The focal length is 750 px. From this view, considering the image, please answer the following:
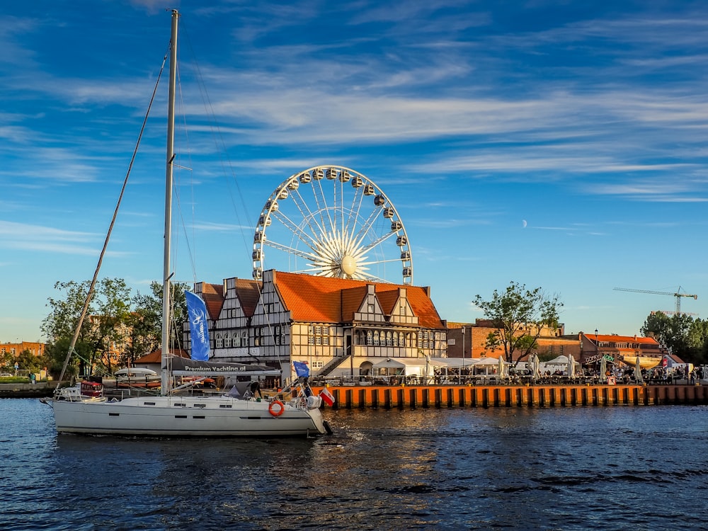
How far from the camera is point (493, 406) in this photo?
69.5 meters

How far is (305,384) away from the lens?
59.0 metres

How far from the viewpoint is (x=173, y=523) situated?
2316cm

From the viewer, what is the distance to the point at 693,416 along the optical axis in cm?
6306

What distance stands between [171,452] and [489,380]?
46954 mm

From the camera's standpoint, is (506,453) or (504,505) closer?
(504,505)

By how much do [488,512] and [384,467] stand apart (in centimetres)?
853

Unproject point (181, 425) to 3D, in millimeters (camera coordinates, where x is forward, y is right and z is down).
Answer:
(39969, -9218, 8536)

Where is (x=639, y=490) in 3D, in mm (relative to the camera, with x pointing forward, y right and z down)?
(28953, 11065, 8707)

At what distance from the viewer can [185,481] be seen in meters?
29.6

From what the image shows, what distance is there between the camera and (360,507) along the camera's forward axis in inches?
997

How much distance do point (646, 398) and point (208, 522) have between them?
6600 centimetres

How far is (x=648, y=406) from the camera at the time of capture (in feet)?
249

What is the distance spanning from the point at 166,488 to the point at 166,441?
472 inches

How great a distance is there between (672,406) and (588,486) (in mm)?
52831

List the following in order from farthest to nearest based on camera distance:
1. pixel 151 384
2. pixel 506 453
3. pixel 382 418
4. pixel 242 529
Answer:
pixel 151 384 → pixel 382 418 → pixel 506 453 → pixel 242 529

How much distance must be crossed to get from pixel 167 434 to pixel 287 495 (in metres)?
14.8

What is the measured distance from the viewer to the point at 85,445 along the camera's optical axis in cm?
3866

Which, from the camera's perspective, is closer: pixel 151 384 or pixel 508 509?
pixel 508 509

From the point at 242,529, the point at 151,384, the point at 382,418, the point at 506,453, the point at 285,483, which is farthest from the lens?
the point at 151,384

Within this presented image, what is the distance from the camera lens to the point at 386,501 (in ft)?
86.0

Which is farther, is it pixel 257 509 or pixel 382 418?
pixel 382 418

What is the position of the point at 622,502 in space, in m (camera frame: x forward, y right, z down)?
(26.77, 9.62, 8.48)
